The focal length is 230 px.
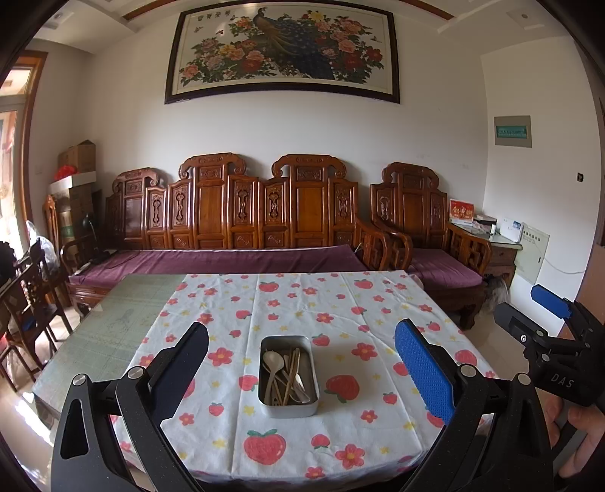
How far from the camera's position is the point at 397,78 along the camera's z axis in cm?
130.4

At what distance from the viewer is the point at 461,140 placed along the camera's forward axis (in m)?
1.506

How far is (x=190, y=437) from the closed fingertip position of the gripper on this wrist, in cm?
43.5

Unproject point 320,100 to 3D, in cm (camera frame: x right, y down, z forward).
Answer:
(13.3, -112.8, 139.9)

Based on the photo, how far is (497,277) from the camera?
1.407 meters

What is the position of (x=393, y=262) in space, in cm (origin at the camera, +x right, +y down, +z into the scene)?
(53.6, 3.1, 128.7)

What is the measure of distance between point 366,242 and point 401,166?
2.386 feet

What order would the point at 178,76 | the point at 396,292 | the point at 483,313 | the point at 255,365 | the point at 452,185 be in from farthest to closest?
the point at 452,185, the point at 483,313, the point at 178,76, the point at 396,292, the point at 255,365

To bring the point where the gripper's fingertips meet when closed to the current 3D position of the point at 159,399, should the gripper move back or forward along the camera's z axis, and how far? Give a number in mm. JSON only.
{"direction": "back", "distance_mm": 69}

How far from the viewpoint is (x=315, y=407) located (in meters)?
0.394

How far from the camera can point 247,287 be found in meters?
0.892

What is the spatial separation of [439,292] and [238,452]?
1224 mm

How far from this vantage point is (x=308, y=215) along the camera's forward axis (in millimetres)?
1602

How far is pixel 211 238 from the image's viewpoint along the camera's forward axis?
1578mm

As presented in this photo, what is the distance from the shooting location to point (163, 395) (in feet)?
0.210

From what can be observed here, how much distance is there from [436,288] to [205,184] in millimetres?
1648

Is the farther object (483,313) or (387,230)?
(483,313)

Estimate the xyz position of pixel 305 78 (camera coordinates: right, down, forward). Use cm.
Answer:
(2.6, -128.2, 131.1)

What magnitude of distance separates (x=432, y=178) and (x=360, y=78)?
3.194 feet

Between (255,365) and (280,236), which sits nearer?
(255,365)

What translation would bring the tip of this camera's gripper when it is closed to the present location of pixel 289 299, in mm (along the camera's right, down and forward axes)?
(-43, 114, 694)

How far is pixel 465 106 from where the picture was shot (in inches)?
54.25

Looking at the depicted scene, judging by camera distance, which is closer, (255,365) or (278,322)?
(255,365)

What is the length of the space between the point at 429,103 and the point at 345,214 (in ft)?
4.066

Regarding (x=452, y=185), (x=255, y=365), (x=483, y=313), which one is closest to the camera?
(x=255, y=365)

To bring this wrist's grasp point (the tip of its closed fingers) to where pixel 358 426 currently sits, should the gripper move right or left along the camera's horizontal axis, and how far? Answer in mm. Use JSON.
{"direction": "right", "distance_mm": 115}

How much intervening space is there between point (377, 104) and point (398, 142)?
0.335 m
